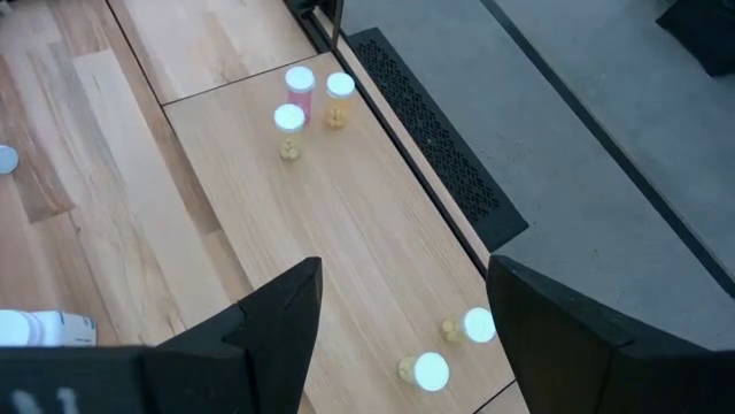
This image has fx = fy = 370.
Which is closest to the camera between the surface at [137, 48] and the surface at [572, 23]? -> the surface at [137, 48]
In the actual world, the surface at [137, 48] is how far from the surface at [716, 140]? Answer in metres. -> about 2.43 metres
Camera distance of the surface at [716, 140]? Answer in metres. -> about 1.83 metres
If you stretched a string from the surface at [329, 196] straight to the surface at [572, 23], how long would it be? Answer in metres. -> about 2.19 metres
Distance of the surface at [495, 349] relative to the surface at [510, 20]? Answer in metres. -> about 1.99 metres
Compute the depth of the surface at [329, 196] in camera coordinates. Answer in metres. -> about 0.38 metres
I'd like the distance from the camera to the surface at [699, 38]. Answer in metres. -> about 1.98 metres
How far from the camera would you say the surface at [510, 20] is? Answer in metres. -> about 1.90 metres
